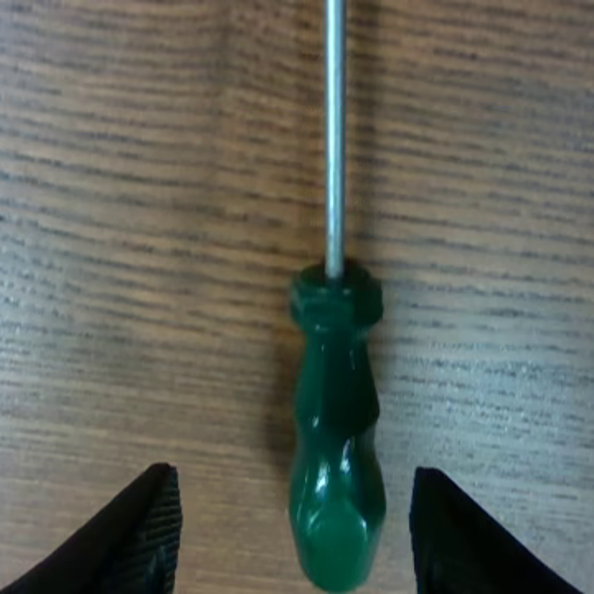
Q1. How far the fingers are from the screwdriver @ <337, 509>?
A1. 11 mm

